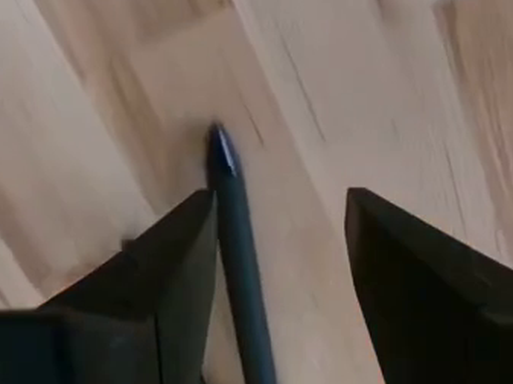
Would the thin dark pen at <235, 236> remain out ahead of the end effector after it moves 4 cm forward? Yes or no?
no
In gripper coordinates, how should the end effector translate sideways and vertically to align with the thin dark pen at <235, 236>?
left: 1.1 cm; down: 2.2 cm
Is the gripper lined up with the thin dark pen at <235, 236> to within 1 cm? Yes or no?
no
